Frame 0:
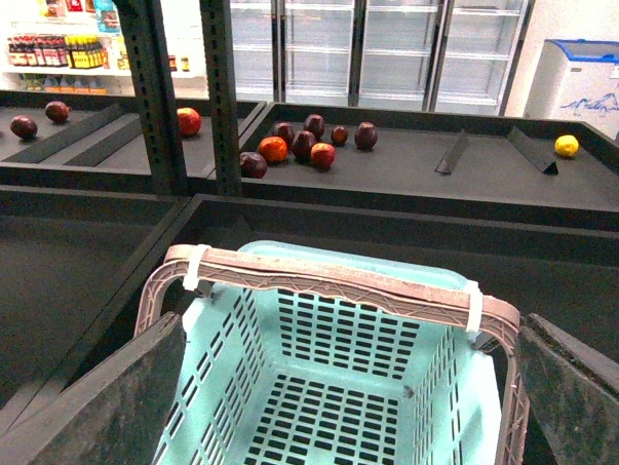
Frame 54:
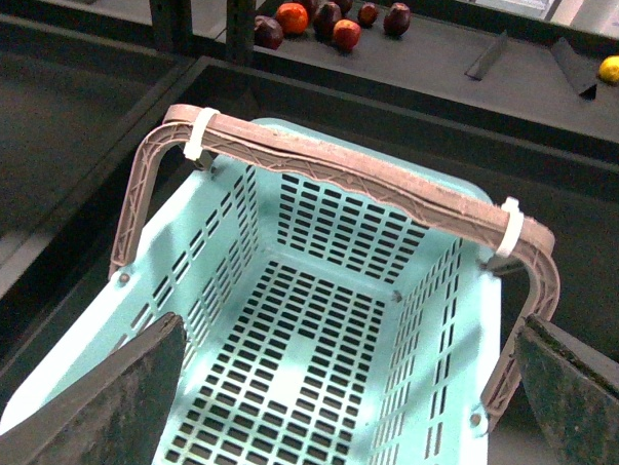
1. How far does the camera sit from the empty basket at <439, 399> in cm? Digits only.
32.3
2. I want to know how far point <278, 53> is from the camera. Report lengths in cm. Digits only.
88.7
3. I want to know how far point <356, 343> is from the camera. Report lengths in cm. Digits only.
51.6
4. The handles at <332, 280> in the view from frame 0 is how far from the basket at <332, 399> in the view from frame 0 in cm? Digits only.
33.3
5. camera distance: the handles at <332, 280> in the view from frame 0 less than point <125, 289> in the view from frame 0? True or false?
True.
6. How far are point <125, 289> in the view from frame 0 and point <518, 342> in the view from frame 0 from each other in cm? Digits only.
63.7
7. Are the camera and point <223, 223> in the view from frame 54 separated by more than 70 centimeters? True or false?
False.
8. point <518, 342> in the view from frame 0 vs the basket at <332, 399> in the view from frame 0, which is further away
basket at <332, 399> in the view from frame 0
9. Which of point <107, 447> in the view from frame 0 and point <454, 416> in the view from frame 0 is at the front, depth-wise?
point <107, 447> in the view from frame 0
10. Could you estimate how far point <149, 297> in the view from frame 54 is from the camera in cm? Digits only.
33.3
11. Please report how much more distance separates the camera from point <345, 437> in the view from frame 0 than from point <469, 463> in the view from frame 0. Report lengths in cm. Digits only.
19.2
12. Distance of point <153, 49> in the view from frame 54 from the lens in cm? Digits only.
84.9
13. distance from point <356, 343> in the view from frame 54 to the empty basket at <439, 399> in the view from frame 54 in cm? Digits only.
19.8
